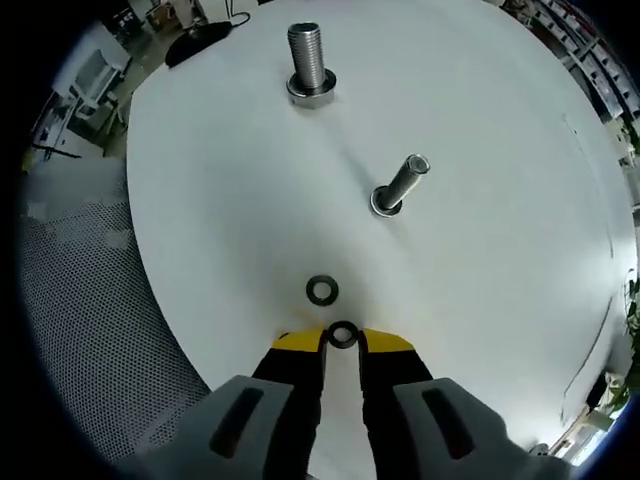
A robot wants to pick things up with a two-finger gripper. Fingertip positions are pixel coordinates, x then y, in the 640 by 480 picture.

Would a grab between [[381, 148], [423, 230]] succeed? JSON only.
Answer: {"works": true}

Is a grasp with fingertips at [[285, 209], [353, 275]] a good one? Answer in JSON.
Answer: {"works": false, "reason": "misses"}

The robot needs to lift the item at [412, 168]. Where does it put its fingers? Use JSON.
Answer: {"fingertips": [[359, 169], [433, 205]]}

